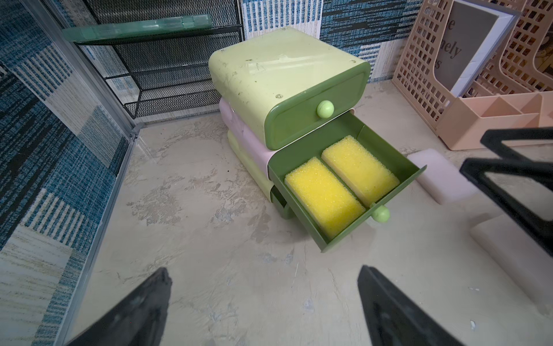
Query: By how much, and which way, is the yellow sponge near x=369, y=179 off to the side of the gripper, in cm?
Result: Right 17.0 cm
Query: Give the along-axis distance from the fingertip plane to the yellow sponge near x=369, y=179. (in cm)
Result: 21.6 cm
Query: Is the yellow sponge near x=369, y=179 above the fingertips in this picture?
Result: Yes
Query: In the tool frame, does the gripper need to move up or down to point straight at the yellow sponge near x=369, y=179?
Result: Down
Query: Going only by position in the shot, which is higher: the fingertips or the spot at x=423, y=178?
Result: The spot at x=423, y=178
